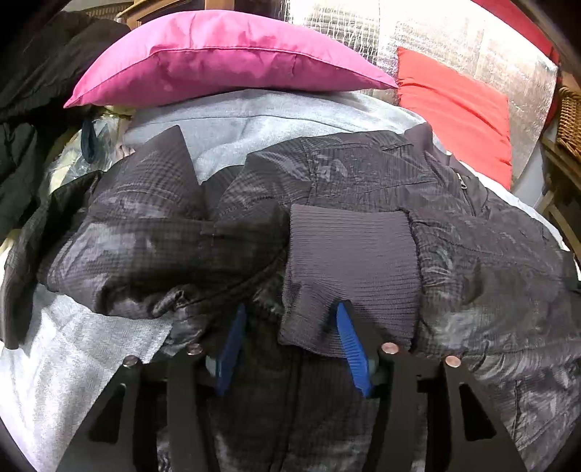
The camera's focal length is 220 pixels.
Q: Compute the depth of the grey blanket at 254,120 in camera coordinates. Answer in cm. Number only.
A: 24.5
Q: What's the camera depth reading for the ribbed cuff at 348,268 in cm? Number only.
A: 11.4
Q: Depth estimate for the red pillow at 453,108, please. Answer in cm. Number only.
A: 40.9
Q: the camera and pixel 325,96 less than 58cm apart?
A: yes
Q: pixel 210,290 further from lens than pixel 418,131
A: no
